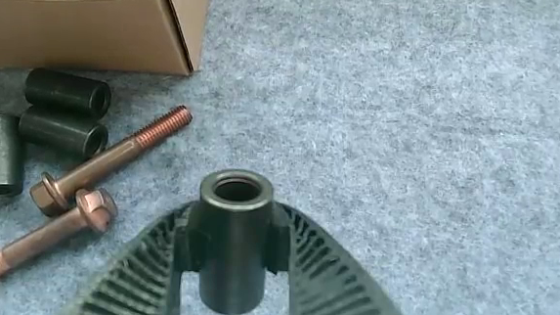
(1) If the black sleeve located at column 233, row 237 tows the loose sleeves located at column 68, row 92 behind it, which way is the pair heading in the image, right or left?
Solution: right
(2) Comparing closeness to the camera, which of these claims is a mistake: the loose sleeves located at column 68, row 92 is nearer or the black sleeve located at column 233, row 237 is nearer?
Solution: the loose sleeves is nearer
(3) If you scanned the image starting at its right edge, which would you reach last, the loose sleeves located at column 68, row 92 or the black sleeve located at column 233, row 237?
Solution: the loose sleeves
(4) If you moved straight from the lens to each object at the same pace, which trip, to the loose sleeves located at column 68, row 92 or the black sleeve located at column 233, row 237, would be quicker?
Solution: the black sleeve
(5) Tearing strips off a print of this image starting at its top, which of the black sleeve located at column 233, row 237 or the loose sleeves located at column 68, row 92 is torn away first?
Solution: the loose sleeves
